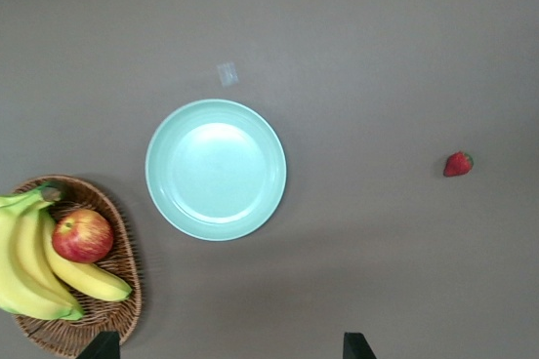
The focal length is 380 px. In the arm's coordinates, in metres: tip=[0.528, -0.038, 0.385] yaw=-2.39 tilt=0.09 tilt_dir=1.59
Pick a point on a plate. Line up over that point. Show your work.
Plate: pixel (217, 170)
Where the gripper would land: (265, 200)
Gap right in the image ≈ -0.069 m
Gap up in the image ≈ 0.043 m
Image right, in the arm's axes = (cos(yaw), sin(yaw)) = (cos(-2.39), sin(-2.39)) = (-0.731, -0.683)
Image up, in the arm's axes = (-sin(yaw), cos(yaw)) = (0.683, -0.731)
Move = gap right × image right + gap up × image up = -0.069 × (-0.731, -0.683) + 0.043 × (0.683, -0.731) = (0.080, 0.016) m
Goal = tip + move = (0.528, -0.038) + (0.080, 0.016) = (0.608, -0.022) m
Length of the move = √(0.080² + 0.016²) = 0.082 m
Already lined up (within 0.02 m)? 0.082 ≥ 0.02, so no
